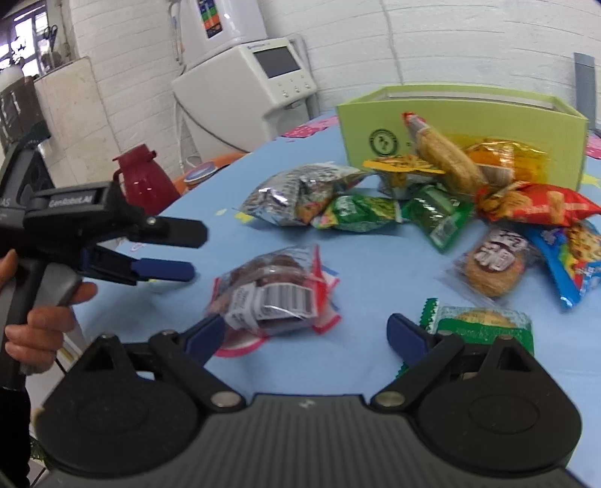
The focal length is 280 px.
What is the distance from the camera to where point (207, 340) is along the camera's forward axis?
0.106 m

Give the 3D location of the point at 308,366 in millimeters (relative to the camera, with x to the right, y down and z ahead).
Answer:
(-1, 68, 154)

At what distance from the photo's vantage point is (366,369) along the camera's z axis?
0.142m

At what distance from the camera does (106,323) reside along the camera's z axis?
229 mm

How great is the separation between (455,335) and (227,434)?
82 mm

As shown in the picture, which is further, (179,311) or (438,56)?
(438,56)

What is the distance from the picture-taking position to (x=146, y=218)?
0.488ft

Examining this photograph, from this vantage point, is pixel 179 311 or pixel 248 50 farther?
pixel 248 50

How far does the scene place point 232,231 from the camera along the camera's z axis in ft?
0.998

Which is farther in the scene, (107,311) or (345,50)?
(345,50)

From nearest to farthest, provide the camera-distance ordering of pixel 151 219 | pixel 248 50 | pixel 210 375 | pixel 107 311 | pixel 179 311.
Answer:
pixel 210 375, pixel 151 219, pixel 179 311, pixel 107 311, pixel 248 50

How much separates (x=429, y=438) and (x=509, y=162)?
0.774ft

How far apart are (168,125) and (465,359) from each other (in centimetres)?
119.1

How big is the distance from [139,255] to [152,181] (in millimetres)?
300

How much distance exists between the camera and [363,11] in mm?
578

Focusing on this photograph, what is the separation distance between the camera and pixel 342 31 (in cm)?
65.4

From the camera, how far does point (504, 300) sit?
0.144 m

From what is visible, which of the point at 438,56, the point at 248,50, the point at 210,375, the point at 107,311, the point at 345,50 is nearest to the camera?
the point at 210,375

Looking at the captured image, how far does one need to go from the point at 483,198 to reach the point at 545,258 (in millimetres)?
77

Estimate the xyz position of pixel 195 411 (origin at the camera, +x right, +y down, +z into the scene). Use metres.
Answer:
(-0.024, 0.035, 0.048)

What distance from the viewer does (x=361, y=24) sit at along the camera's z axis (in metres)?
0.609

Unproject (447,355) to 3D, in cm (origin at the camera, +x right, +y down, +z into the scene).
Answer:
(4.2, 3.3, 7.4)

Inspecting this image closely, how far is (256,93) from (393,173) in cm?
63.0
